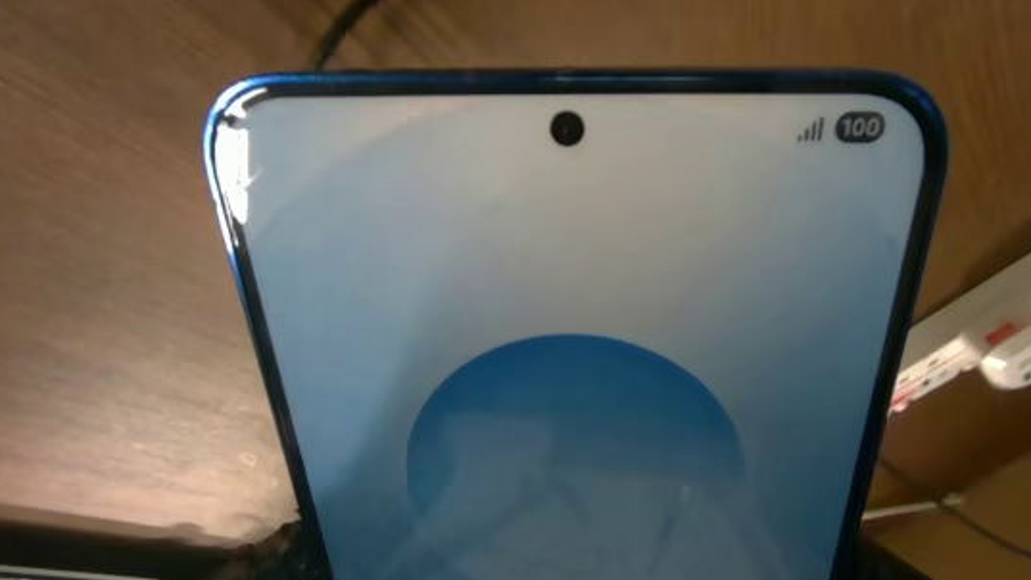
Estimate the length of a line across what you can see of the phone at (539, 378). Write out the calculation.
Physical size ~ 7.5 cm
Opposite edges: (265, 378), (893, 378)
Size in the image = 893 - 265 = 628 px
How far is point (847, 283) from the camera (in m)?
0.07
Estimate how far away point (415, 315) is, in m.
0.07
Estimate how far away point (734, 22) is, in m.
0.23
